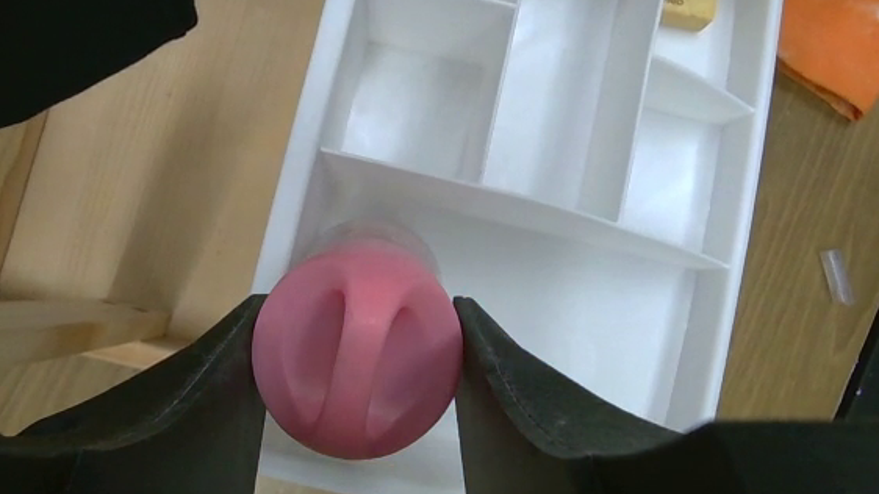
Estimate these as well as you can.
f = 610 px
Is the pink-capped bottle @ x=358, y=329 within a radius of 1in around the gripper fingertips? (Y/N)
N.
